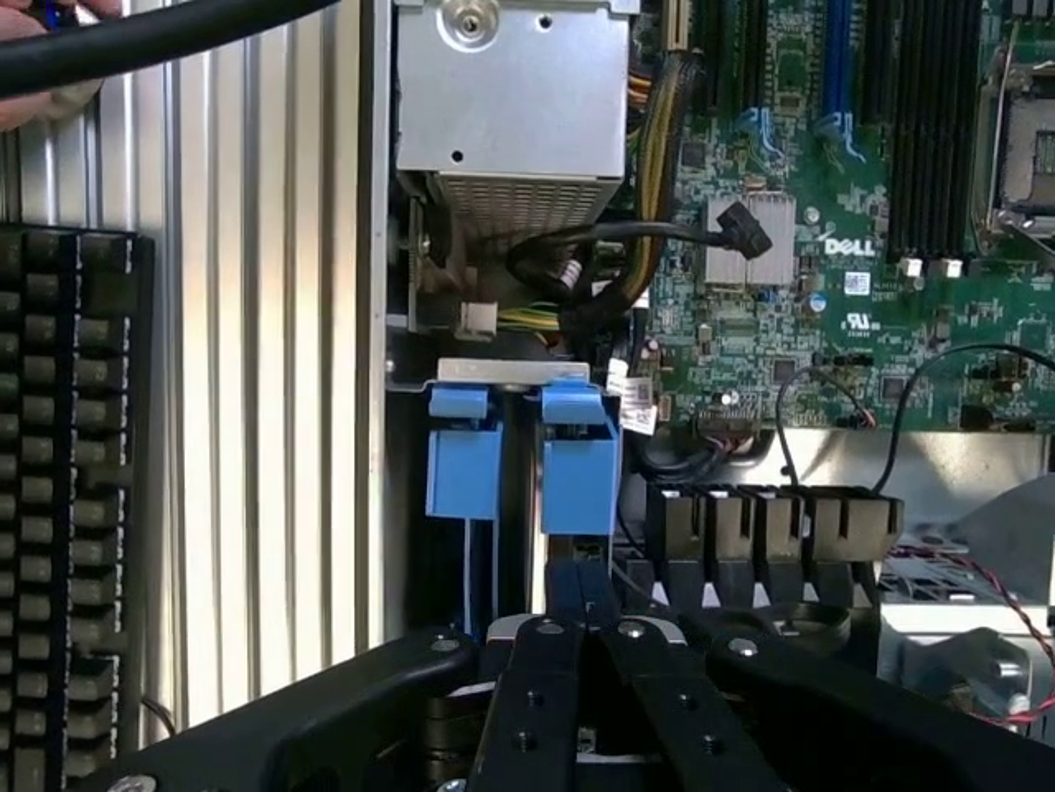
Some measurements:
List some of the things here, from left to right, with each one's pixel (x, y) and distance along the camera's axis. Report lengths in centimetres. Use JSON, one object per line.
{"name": "blue plastic drive bracket", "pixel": [465, 452], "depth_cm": 19.2}
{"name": "blue plastic drive bracket", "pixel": [581, 451], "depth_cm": 19.3}
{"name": "black memory slot", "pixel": [711, 35], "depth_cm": 31.3}
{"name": "green motherboard", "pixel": [724, 339], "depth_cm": 33.2}
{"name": "black cable connector", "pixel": [744, 233], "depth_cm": 26.0}
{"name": "black memory slot", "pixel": [755, 76], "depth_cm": 31.3}
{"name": "silver heatsink", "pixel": [775, 213], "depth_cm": 31.6}
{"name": "black memory slot", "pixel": [877, 75], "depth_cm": 31.7}
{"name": "black memory slot", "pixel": [900, 213], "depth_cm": 32.6}
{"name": "black memory slot", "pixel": [930, 108], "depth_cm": 32.3}
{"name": "black memory slot", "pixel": [968, 50], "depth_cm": 32.0}

